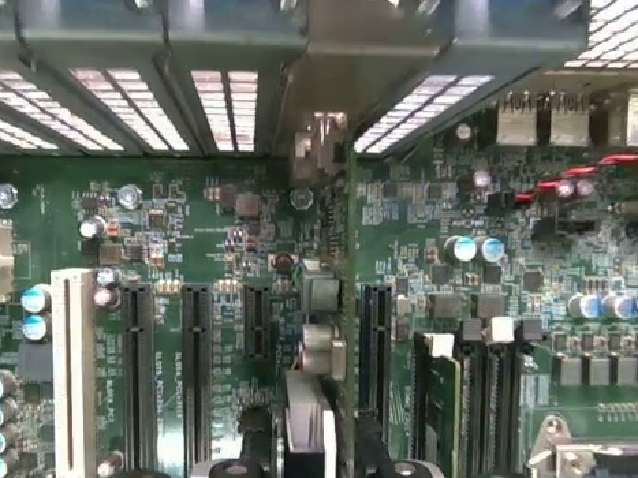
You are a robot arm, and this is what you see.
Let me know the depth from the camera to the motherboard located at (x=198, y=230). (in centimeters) Roughly 18.2 cm
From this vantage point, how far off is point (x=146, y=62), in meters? Roughly 0.086 m
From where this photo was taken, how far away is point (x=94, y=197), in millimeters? Roughly 178 mm
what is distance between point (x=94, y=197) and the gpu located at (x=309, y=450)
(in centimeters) Roughly 11.5 cm
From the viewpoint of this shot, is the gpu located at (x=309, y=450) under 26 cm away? Yes
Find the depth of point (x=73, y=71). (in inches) Roughly 3.5 in
